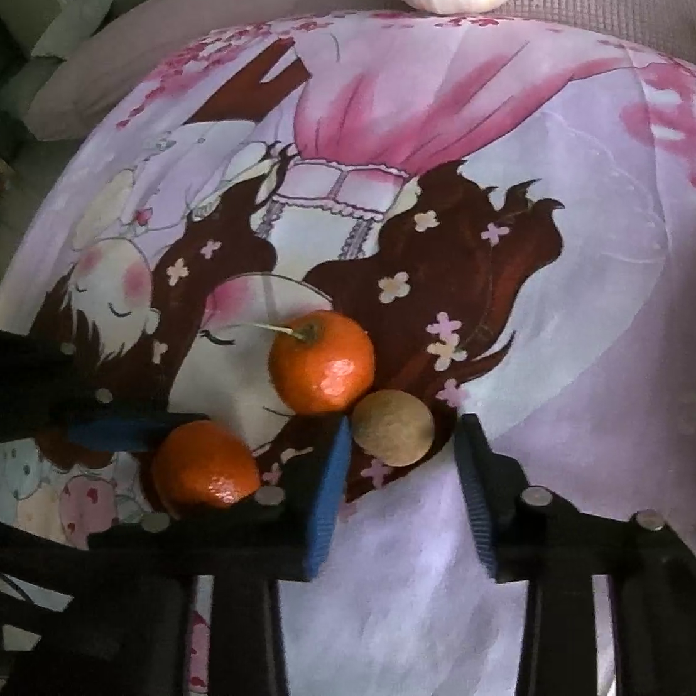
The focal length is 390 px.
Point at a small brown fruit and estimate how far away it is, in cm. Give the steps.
Pixel: (392, 427)
Edges: (353, 407), (431, 446)
Size in the image = √((431 - 353)² + (446 - 407)²) = 87 px
Physical size ≈ 2.8 cm
Distance = focal length × physical size / size in the image = 390 × 2.8 / 87 = 12.6 cm
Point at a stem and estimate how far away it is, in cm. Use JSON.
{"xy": [299, 335], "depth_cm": 12.4}
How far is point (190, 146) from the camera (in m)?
0.209
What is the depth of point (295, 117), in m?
0.198
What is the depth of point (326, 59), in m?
0.224
